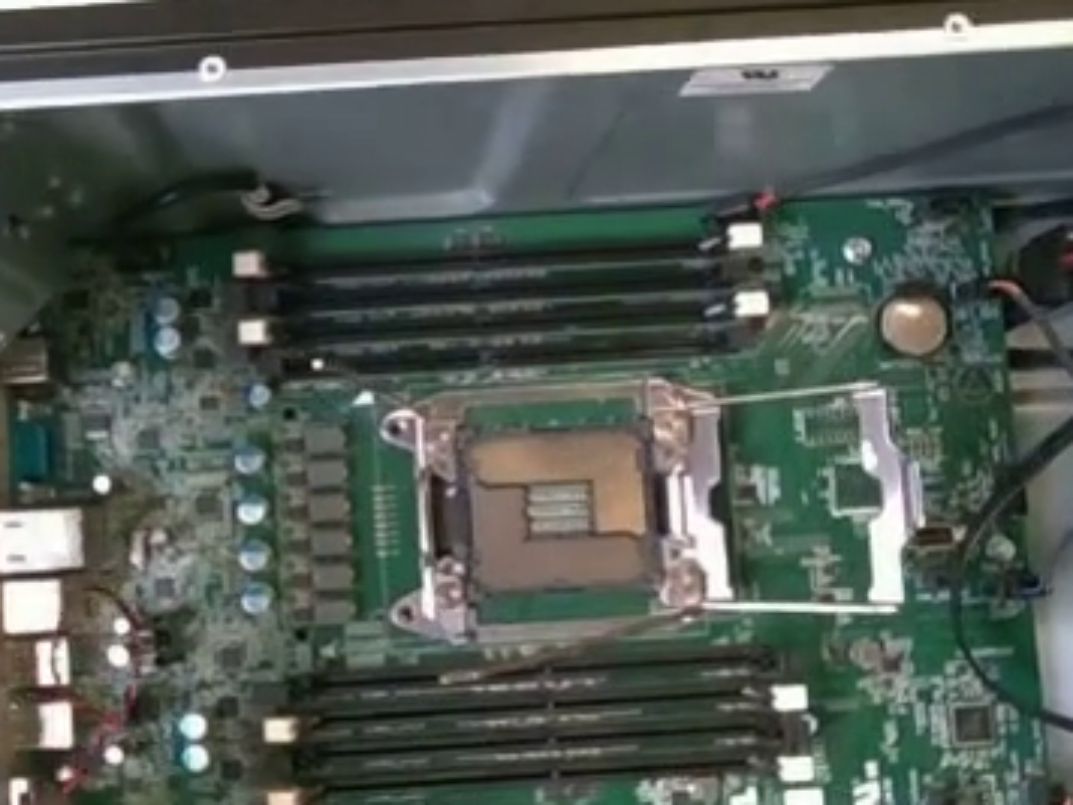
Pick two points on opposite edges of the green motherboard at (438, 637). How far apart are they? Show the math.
True size ~ 26.7 cm
Edges: (75, 652), (948, 617)
Apparent size = sqrt((948 - 75)**2 + (652 - 617)**2) = 874 px
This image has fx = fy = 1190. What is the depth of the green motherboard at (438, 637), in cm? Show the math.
Distance = focal length * true size / apparent size = 1190 * 26.7 / 874 = 36.4 cm
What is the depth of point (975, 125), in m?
0.302
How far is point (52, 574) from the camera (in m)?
0.337
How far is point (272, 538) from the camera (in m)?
0.363
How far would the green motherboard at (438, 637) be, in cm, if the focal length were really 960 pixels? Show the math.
Distance = focal length * true size / apparent size = 960 * 26.7 / 874 = 29.3 cm
